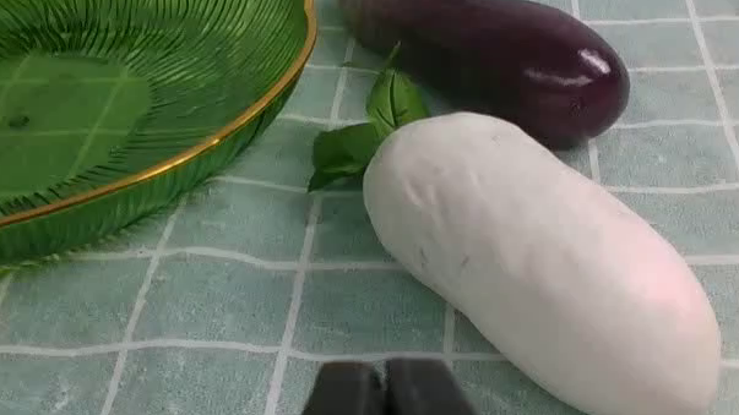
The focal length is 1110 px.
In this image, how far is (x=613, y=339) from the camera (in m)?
0.275

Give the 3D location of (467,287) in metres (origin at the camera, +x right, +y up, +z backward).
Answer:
(0.026, -0.021, -0.299)

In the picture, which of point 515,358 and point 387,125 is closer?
point 515,358

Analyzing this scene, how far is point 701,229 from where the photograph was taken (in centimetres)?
35.9

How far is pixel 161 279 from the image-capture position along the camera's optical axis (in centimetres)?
35.7

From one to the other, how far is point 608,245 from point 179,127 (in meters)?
0.201

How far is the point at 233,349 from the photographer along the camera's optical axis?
33.1 centimetres

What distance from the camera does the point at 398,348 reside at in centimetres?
32.8

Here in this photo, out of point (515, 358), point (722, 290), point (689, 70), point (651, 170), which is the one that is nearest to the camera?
point (515, 358)

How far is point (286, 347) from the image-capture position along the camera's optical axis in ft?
1.088

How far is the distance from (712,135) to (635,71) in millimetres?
51

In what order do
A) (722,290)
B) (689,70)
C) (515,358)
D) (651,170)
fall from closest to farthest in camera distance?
(515,358)
(722,290)
(651,170)
(689,70)

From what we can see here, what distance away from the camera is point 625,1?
483 mm

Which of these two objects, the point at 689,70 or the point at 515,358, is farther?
the point at 689,70

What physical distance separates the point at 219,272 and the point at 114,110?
11.6cm

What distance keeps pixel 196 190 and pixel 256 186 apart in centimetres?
2.1

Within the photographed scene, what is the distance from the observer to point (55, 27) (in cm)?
49.7

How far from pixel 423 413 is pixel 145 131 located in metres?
0.344

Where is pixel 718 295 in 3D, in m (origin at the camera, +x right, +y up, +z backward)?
(0.104, -0.026, -0.334)

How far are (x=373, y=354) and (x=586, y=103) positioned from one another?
118mm

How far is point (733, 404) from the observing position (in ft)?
0.989

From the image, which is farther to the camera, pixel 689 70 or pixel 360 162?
pixel 689 70

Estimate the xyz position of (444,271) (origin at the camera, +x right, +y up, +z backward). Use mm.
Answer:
(20, -17, -306)
